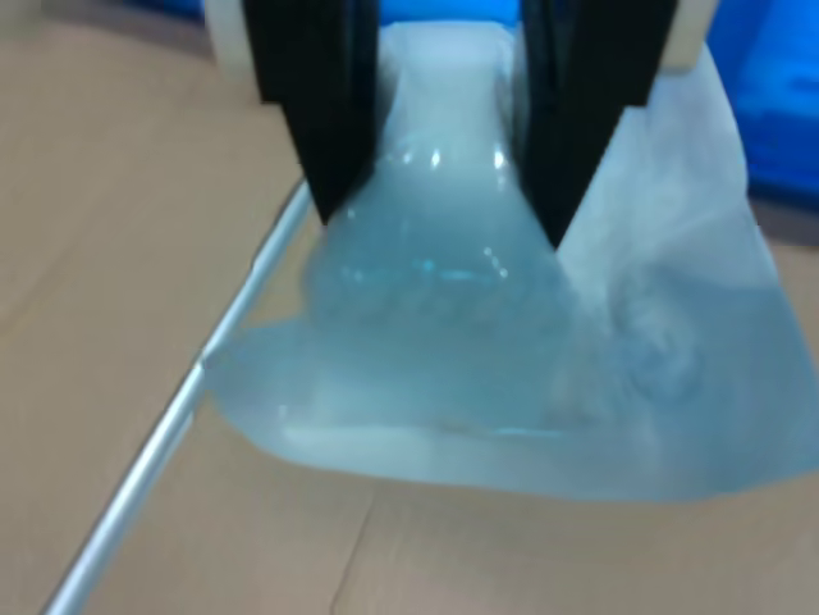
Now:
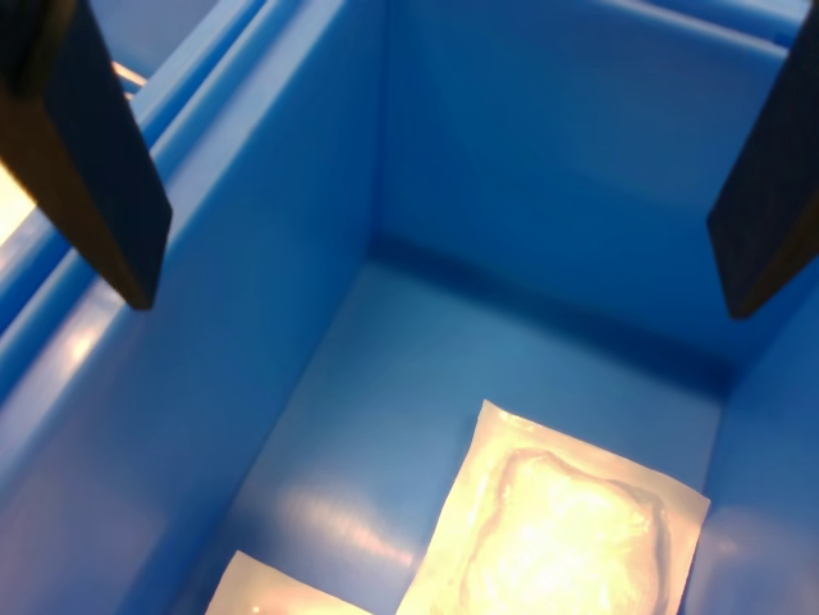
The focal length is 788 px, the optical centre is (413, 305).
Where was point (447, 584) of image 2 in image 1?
out of view
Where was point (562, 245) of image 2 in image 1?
out of view
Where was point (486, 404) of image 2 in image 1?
out of view
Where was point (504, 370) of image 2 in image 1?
out of view
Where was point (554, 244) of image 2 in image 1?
out of view
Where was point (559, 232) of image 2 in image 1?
out of view
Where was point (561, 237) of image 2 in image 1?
out of view
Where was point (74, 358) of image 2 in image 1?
out of view
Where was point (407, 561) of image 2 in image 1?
out of view
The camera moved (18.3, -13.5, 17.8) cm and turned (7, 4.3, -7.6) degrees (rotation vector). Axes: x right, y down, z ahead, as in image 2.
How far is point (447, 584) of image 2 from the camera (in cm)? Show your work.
Same point in image 1: out of view, so can't triangulate
Depth by eye: about 21.5 cm
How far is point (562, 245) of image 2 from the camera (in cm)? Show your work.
Same point in image 1: out of view, so can't triangulate
Depth by eye: about 25.0 cm
